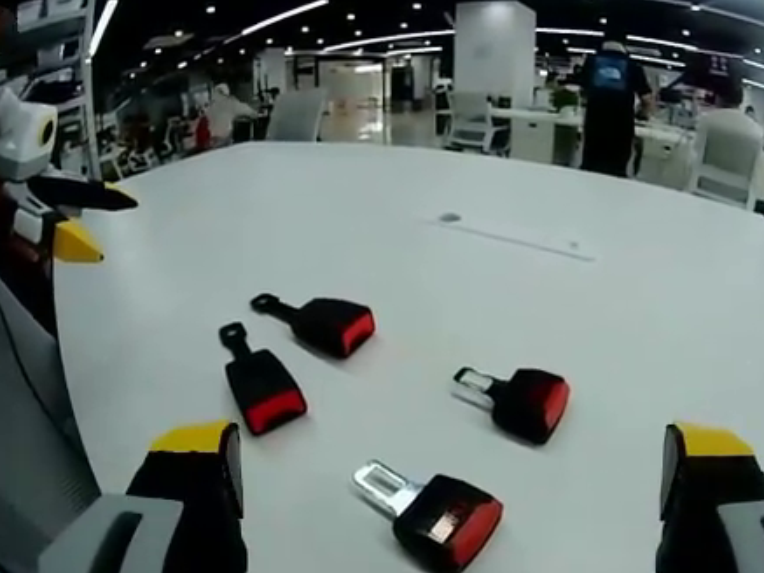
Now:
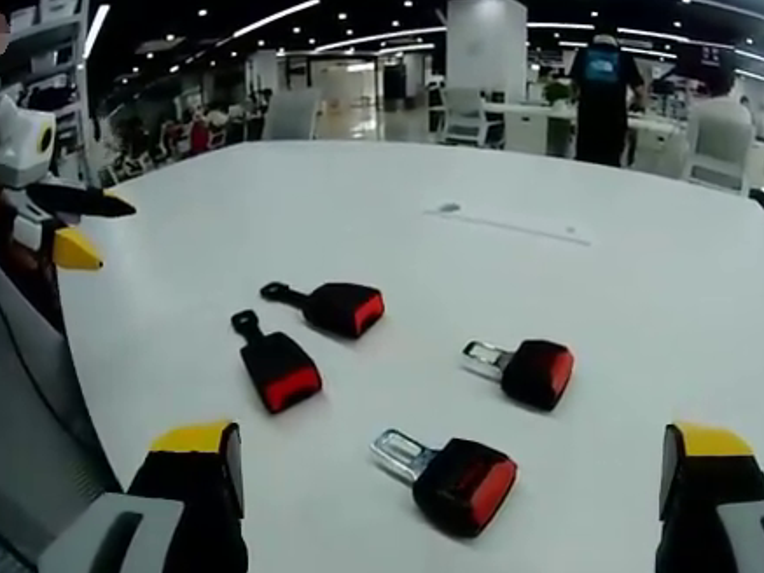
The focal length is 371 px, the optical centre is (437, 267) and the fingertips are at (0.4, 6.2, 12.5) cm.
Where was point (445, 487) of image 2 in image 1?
[426, 526]
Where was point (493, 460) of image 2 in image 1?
[478, 500]
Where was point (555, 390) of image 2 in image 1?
[548, 424]
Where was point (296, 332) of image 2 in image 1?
[283, 350]
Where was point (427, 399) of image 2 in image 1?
[415, 426]
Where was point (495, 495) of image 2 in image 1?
[478, 536]
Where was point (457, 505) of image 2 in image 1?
[437, 545]
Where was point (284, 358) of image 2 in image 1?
[269, 379]
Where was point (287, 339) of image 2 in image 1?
[273, 358]
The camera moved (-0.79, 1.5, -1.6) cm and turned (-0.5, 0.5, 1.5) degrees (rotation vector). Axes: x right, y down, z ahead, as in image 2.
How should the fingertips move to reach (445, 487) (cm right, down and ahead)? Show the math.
Match in image 1: (426, 526)
Lens distortion: too large to triangulate
Estimated depth ≈ 17.8 cm
Right of the camera ≈ 0.4 cm
Down from the camera ≈ 12.2 cm
Offset = (right, down, depth) - fingertips = (0.4, 12.2, 17.8) - (0.4, 6.2, 12.5) = (0.0, 6.0, 5.3) cm
Between the fingers? no
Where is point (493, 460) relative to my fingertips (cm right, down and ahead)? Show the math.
Match in image 1: (478, 500)
Lens distortion: too large to triangulate
Estimated depth ≈ 19.2 cm
Right of the camera ≈ 3.3 cm
Down from the camera ≈ 11.2 cm
Offset = (right, down, depth) - fingertips = (3.3, 11.2, 19.2) - (0.4, 6.2, 12.5) = (2.9, 5.0, 6.7) cm
Between the fingers? no
